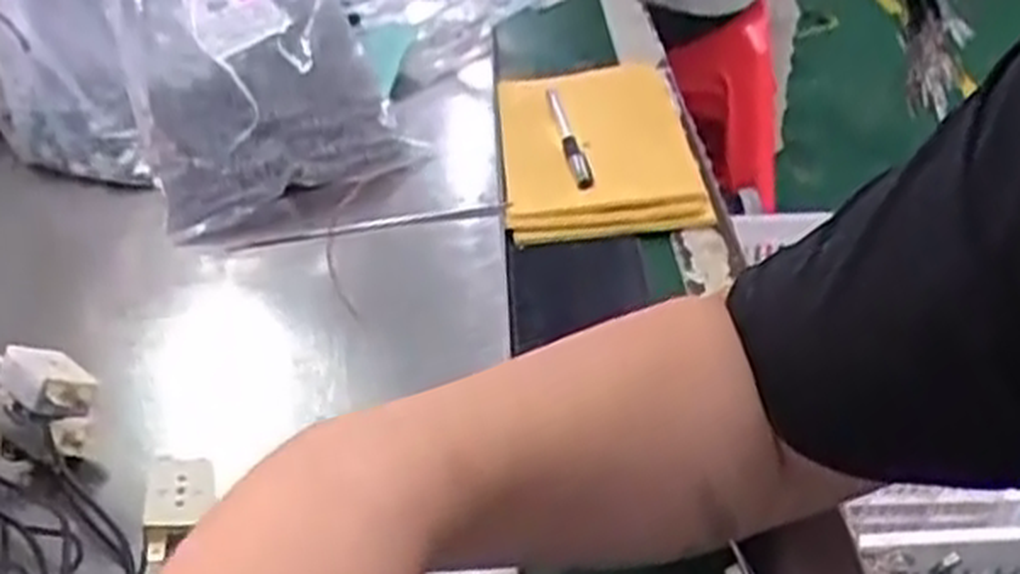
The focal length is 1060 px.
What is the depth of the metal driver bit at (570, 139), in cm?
73.6
